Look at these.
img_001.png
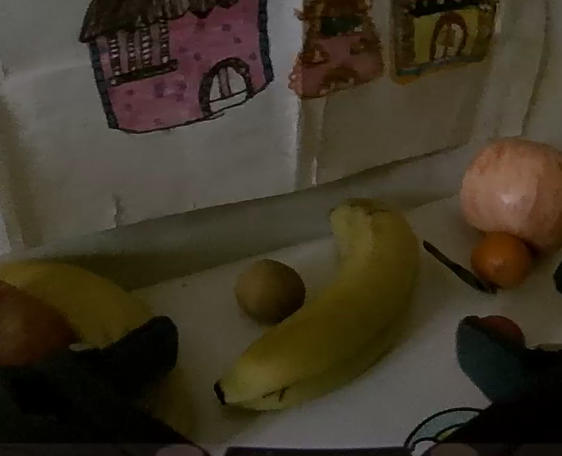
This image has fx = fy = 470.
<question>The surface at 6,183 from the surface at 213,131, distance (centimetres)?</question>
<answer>9.2 centimetres.</answer>
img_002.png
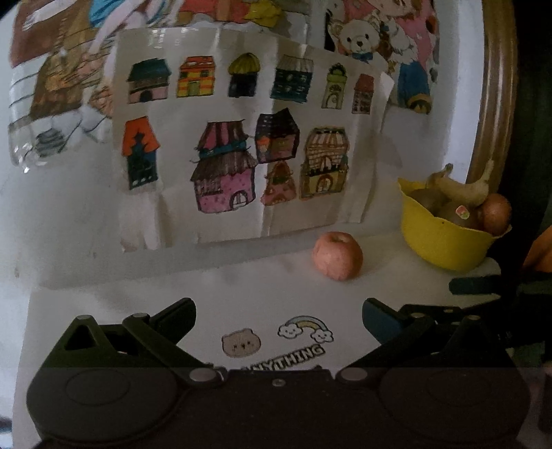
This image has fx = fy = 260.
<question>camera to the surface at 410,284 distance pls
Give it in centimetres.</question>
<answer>33.8 centimetres.</answer>
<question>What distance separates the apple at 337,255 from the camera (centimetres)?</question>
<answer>32.2 centimetres.</answer>
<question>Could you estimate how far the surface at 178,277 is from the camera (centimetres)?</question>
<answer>32.0 centimetres.</answer>
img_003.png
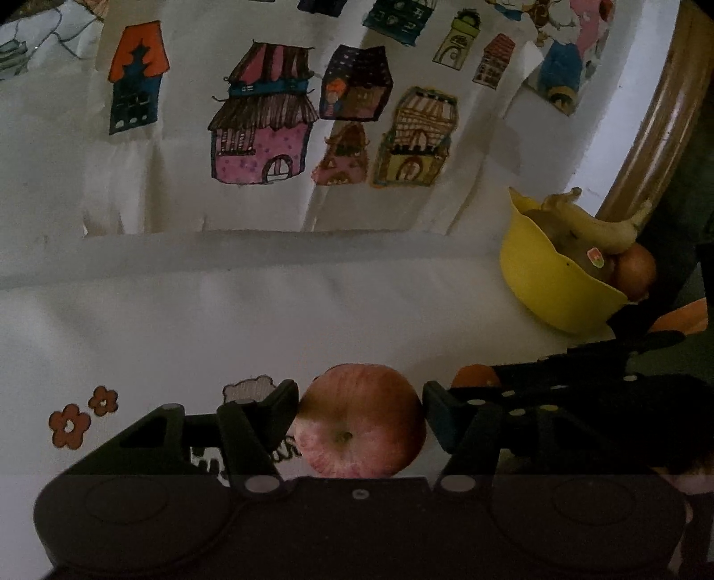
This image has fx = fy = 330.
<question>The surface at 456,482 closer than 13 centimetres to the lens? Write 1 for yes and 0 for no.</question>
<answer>1</answer>
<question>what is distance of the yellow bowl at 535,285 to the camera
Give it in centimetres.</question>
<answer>33.1 centimetres.</answer>
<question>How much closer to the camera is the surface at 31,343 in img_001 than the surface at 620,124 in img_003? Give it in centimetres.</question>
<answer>18.6 centimetres.</answer>
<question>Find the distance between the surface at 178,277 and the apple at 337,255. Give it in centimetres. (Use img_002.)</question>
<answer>20.9 centimetres.</answer>
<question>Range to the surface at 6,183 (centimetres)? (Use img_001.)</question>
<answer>16.7 centimetres.</answer>
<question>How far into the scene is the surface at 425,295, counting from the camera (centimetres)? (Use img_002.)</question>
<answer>31.7 centimetres.</answer>
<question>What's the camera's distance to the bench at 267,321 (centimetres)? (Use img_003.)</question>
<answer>24.8 centimetres.</answer>
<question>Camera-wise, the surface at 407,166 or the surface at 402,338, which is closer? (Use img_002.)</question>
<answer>The surface at 402,338.</answer>
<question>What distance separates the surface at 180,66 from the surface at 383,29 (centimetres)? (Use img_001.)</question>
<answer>9.8 centimetres.</answer>
